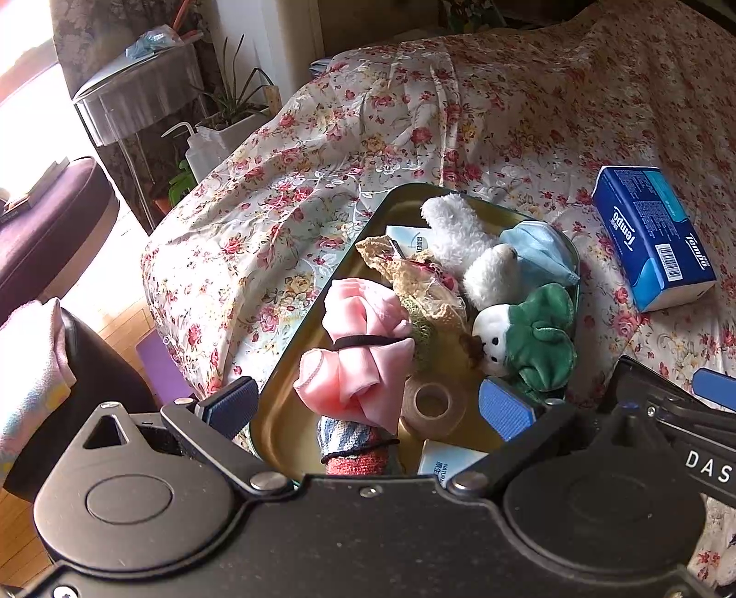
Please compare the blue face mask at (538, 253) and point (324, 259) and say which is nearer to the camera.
It's the blue face mask at (538, 253).
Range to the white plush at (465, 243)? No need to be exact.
27 cm from the camera.
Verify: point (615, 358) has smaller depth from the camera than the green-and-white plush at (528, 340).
No
